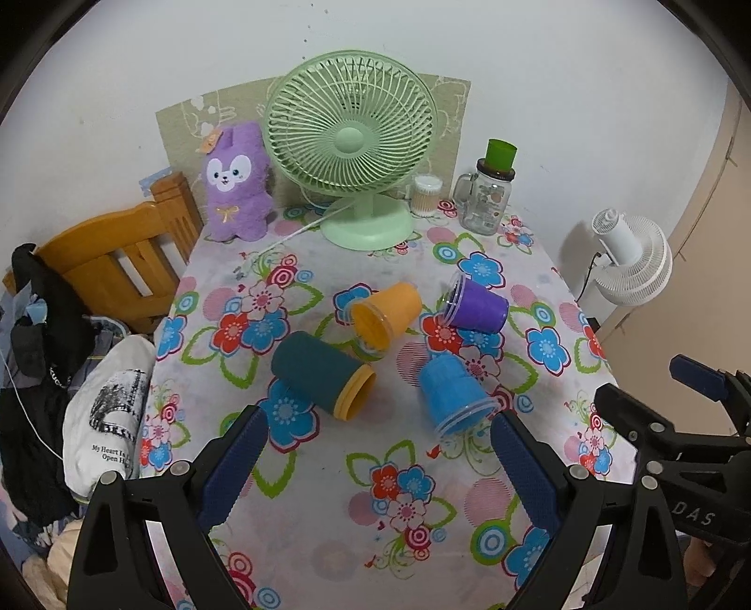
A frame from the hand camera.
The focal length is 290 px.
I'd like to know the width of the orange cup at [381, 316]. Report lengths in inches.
roughly 2.3 in
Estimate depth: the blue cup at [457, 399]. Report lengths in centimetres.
roughly 26.9 cm
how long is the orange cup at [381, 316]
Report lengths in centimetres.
roughly 9.4 cm
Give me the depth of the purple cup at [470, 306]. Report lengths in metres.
roughly 0.347 m
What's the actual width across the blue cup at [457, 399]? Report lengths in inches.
roughly 2.3 in
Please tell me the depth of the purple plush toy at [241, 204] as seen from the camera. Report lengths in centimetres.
roughly 43.6 cm
